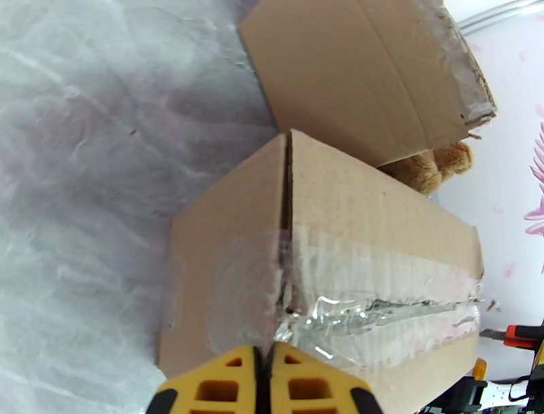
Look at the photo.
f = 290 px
Operator: What's the depth of the surface at (x=134, y=245) in this frame in metres? Roughly is fine.
Robot: 0.21 meters
Operator: Which is nearest the camera out of the surface at (x=363, y=131) and the surface at (x=436, y=77)?
Robot: the surface at (x=436, y=77)
Operator: what depth is the surface at (x=122, y=172) at
Use metres. Roughly is fine.
Robot: 0.21 meters
Operator: For the log: distance between the surface at (x=177, y=20) and the surface at (x=79, y=129) in metres? Roughly is fine.
Robot: 0.18 meters
Operator: distance camera the surface at (x=79, y=129)
Use metres. Roughly is fine.
Robot: 0.19 meters
Operator: Between the surface at (x=177, y=20) and the surface at (x=217, y=225), which is at greater depth?
Robot: the surface at (x=177, y=20)
Operator: If you measured straight from the surface at (x=217, y=225) to the surface at (x=134, y=245) with a ruler, what would you get in metres? Roughly is fine.
Robot: 0.11 meters
Operator: Work out how far the surface at (x=122, y=172) is from the surface at (x=436, y=77). Use metres. Roughly is fine.
Robot: 0.26 meters
